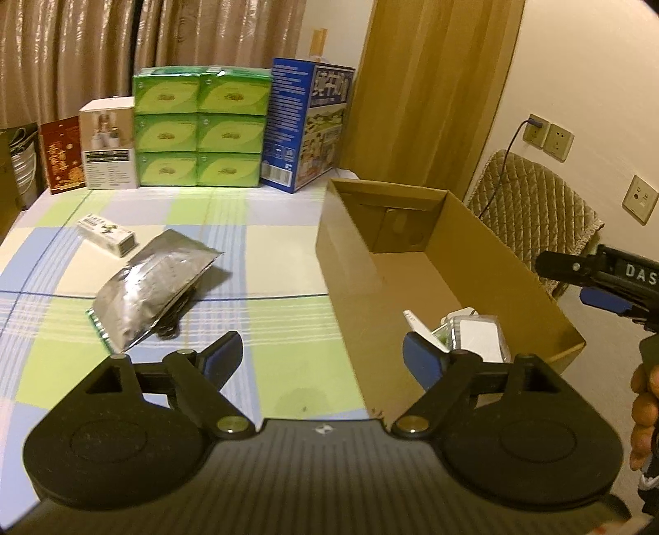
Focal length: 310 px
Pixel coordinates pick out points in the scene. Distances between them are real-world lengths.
A straight line from pixel (468,199) to pixel (168,232) would be 98.7 centimetres long.
Pixel (324,305) and pixel (316,339) are 6.0 centimetres apart.
The z-distance from the camera to pixel (324,305) is 41.0 centimetres.
In camera coordinates, pixel (168,232) has a depth of 36.9 centimetres.
